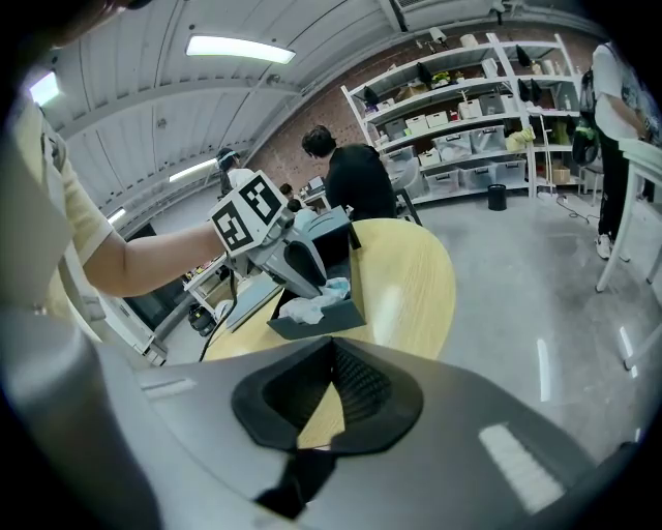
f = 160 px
Operator: I want to know how far the spot at pixel (246, 312) is from the camera. Measure in centimeters. No need to be exact. Tell me briefly.
Robot: From the lens, the spot at pixel (246, 312) is about 33 centimeters away.
Operator: I want to know how far the spot at pixel (374, 189) is from the camera. Measure in centimeters. No need to be exact. Tell me briefly.
Robot: From the lens, the spot at pixel (374, 189) is about 93 centimeters away.
Operator: I want to know how far the spot at pixel (308, 302) is from the camera. Measure in centimeters. No need to be exact. Tell me briefly.
Robot: From the lens, the spot at pixel (308, 302) is about 21 centimeters away.
Operator: I want to know how far the spot at pixel (453, 359) is from the camera. Measure in centimeters. No need to be exact. Tell me briefly.
Robot: From the lens, the spot at pixel (453, 359) is about 58 centimeters away.
Operator: I want to know how far the spot at pixel (280, 155) is from the camera. Measure in centimeters. No need to be exact. Tell me briefly.
Robot: From the lens, the spot at pixel (280, 155) is about 332 centimeters away.
Operator: I want to know how far the spot at pixel (233, 139) is from the camera. Measure in centimeters. No need to be exact. Tell me briefly.
Robot: From the lens, the spot at pixel (233, 139) is about 278 centimeters away.
